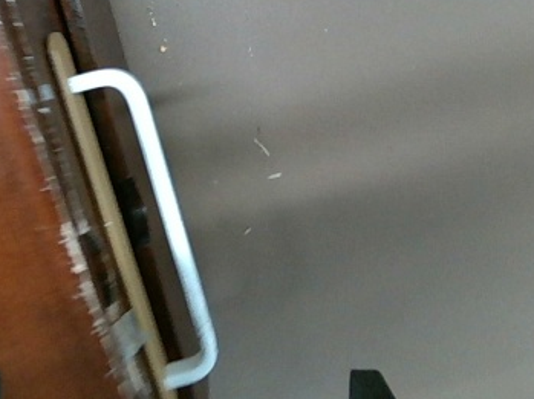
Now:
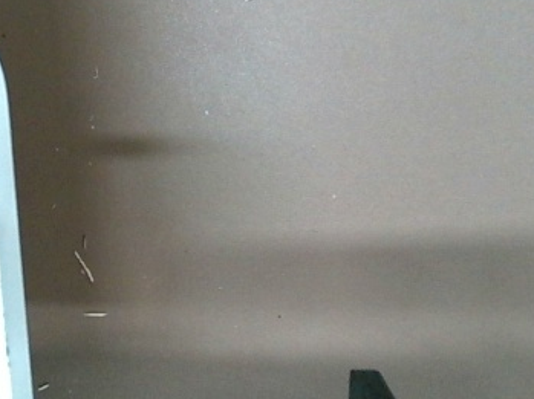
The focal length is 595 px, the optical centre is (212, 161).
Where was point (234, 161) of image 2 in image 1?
[349, 58]
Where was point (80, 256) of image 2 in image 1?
[258, 141]
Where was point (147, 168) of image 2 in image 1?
[294, 75]
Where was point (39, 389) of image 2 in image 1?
[242, 233]
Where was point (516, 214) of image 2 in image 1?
[522, 55]
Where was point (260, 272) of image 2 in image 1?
[376, 125]
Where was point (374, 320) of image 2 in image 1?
[448, 138]
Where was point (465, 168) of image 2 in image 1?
[490, 33]
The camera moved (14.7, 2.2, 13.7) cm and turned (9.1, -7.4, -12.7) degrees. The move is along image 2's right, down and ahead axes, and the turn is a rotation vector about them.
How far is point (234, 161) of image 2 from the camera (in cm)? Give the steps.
Same point in image 1: (349, 58)
Lens distortion: small
Without the rotation = (349, 58) rotated by (-9.1, 7.4, 12.7) degrees = (440, 193)
Parallax in x = 440 − 234 = 206 px
Pixels from centre = 440 − 212 = 228 px
Depth = (focal length × move right − pixels from centre × move ahead) / parallax = (595 × 14.7 − 228 × 13.7) / 206 = (8746.5 − 3123.6) / 206 = 5622.9 / 206 = 27.3 cm
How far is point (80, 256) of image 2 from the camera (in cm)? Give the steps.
Same point in image 1: (258, 141)
Lens distortion: small
Without the rotation = (258, 141) rotated by (-9.1, 7.4, 12.7) degrees = (330, 255)
Parallax in x = 330 − 80 = 250 px
Pixels from centre = 330 − 212 = 118 px
Depth = (focal length × move right − pixels from centre × move ahead) / parallax = (595 × 14.7 − 118 × 13.7) / 250 = (8746.5 − 1616.6) / 250 = 7129.9 / 250 = 28.5 cm
